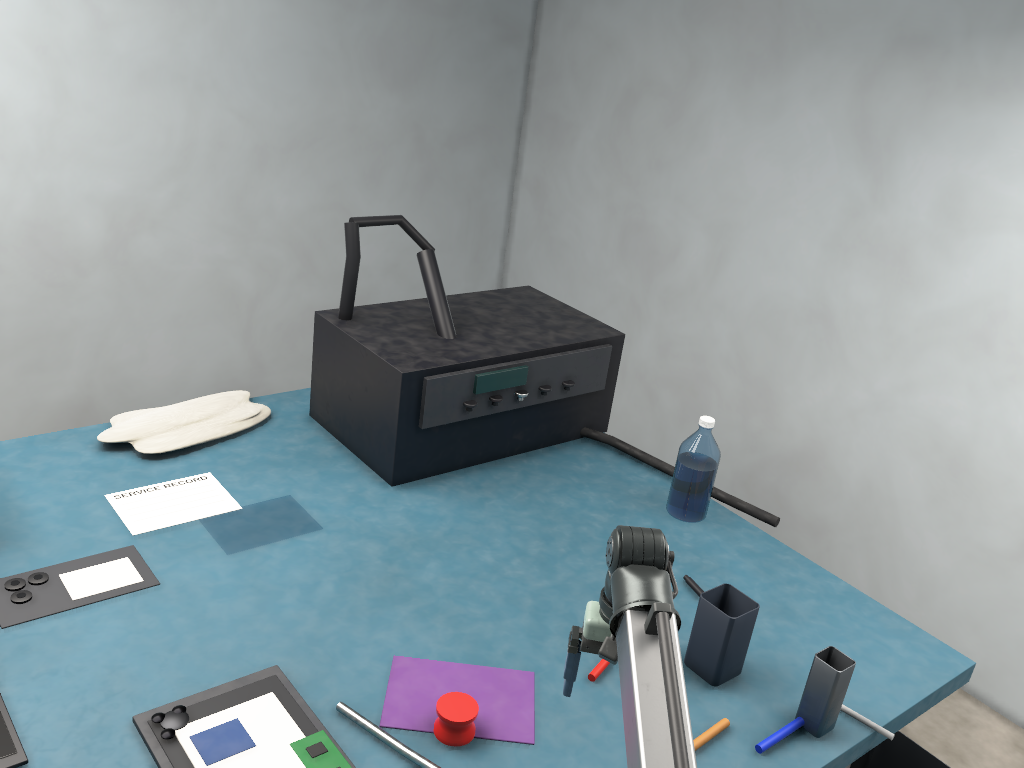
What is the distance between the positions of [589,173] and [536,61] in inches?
22.87

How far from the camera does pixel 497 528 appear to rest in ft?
7.28

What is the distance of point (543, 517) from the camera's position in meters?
2.29

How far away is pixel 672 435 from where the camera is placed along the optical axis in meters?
3.93

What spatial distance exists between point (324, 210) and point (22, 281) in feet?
3.76

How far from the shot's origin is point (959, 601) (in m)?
3.07

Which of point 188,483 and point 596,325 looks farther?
point 596,325

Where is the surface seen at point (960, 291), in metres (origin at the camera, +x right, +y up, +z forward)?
(1.346, 0.278, 2.914)

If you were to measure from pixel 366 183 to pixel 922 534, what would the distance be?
8.094ft

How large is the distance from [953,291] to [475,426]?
1559mm

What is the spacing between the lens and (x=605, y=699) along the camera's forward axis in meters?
1.74

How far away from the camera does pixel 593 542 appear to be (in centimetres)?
221.9

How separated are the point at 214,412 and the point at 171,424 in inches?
4.85

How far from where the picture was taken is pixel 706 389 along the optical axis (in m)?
3.75

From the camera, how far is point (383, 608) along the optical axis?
6.229 feet

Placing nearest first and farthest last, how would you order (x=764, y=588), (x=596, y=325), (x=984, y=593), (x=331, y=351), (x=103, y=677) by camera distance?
(x=103, y=677) < (x=764, y=588) < (x=331, y=351) < (x=596, y=325) < (x=984, y=593)

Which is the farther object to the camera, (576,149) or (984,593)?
(576,149)

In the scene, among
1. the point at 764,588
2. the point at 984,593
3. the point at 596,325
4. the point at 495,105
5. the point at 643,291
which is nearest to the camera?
the point at 764,588

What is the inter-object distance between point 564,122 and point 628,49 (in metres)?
0.46

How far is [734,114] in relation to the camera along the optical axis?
345.1 centimetres

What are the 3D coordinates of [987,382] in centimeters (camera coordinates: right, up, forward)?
(141.6, 0.4, 289.3)

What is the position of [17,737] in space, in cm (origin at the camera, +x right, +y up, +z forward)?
(-75.5, -54.0, 148.2)
